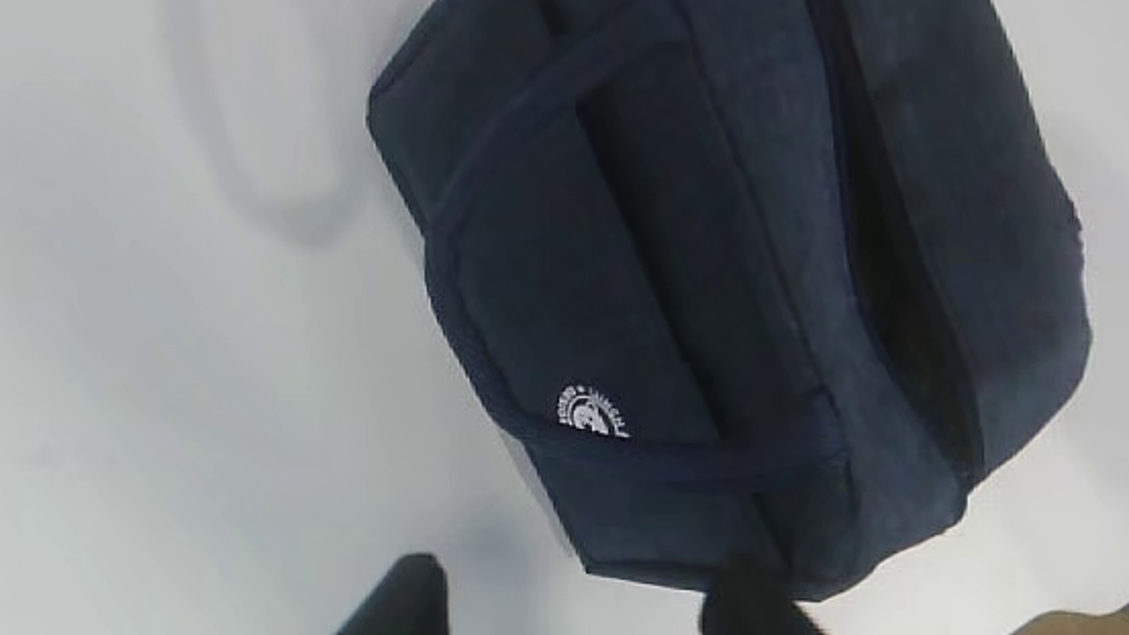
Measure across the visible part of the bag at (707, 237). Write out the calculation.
Real span ≈ 19.2 cm
Edge pixels: (448, 339), (1032, 110)
Apparent span = √((1032 − 448)² + (339 − 110)²) = 627 px
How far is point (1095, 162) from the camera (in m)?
0.58
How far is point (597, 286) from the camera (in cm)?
31.9
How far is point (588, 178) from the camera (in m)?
0.30
